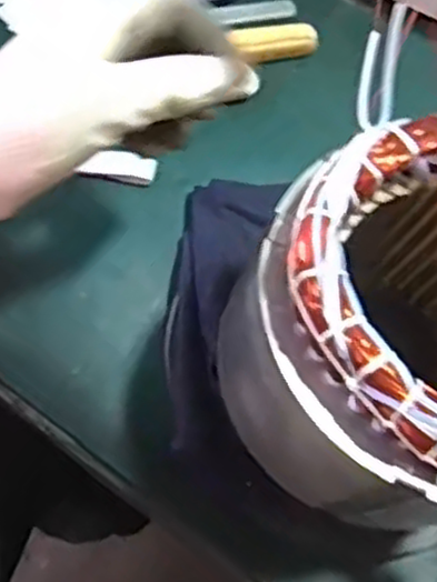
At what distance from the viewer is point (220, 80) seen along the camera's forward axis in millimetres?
320

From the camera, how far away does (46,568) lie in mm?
1102

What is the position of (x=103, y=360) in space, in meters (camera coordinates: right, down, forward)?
(-0.066, 0.039, 0.443)

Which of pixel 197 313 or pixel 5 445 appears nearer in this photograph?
pixel 197 313

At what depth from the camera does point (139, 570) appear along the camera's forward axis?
111.5cm

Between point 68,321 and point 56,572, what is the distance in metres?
0.77

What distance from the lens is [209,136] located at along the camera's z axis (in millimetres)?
511

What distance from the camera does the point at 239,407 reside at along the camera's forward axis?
393 millimetres

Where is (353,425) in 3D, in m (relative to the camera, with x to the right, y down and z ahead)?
(0.049, 0.050, 0.310)

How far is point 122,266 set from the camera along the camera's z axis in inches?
18.37

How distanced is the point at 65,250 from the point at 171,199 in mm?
76

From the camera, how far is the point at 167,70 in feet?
1.03

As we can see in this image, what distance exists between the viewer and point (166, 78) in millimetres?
312

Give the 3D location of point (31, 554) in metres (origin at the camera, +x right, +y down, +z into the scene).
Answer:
(-0.264, 0.369, 1.103)

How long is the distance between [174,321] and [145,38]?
17.4cm

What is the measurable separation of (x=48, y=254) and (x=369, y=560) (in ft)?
0.78

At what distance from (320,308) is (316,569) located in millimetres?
199

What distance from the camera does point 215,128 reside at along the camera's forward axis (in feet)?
1.69
